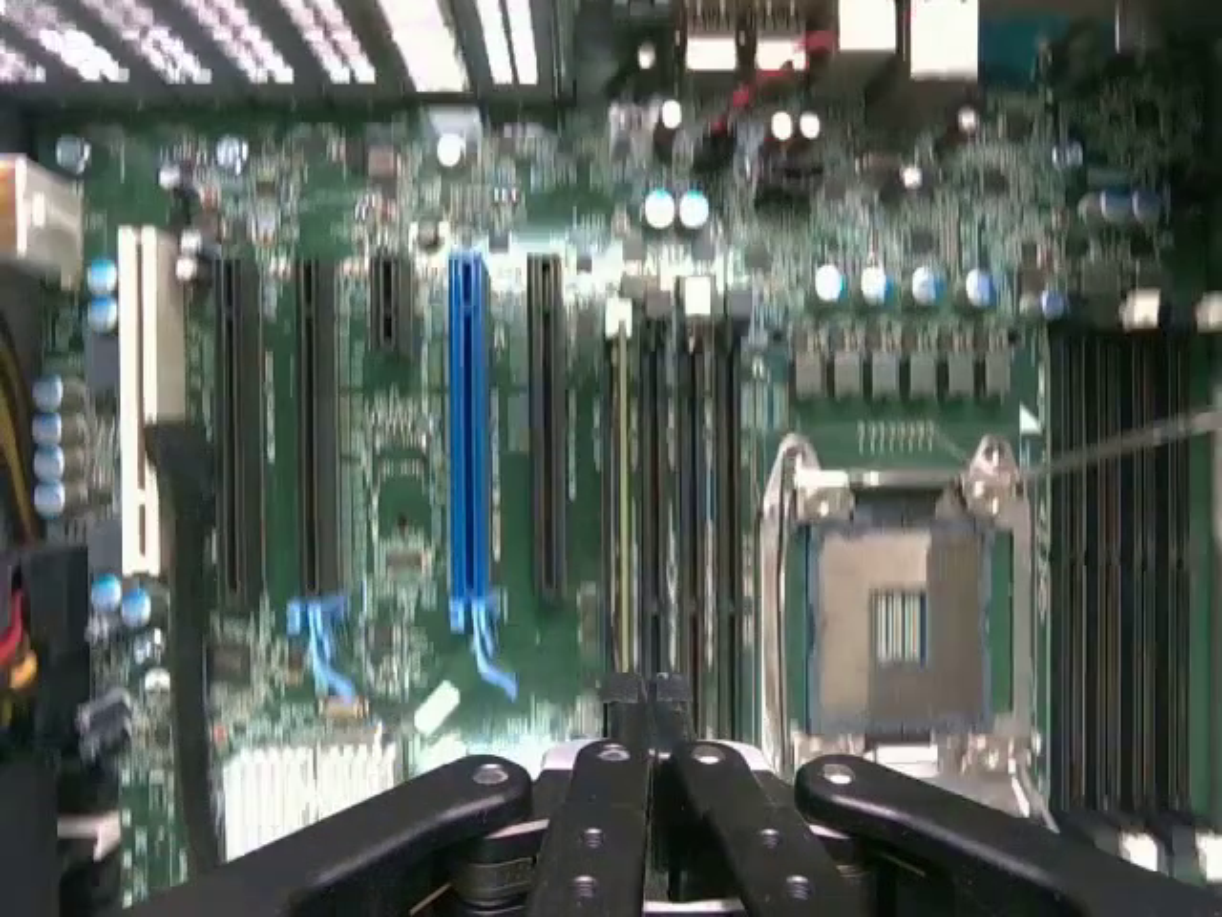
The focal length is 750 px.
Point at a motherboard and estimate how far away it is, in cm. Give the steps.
Pixel: (482, 415)
Opposite edges: (41, 513), (1158, 418)
Apparent size = sqrt((1158 - 41)^2 + (513 - 418)^2) = 1121 px
Real size: about 30.2 cm
Depth = focal length * real size / apparent size = 750 * 30.2 / 1121 = 20.2 cm
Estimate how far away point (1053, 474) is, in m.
0.208
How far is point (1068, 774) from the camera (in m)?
0.205
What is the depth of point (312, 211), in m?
0.201
